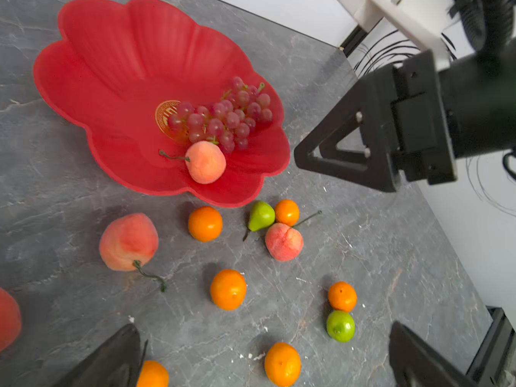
> In the camera's image, would moving the green fruit at pixel <341, 324> straight to the left head it toward the orange at pixel <228, 287>?
A. no
B. yes
B. yes
> To swap the green fruit at pixel <341, 324> and the orange at pixel <228, 287>, which way should someone at the camera slide the orange at pixel <228, 287>, left or right?
A. right
B. left
A. right
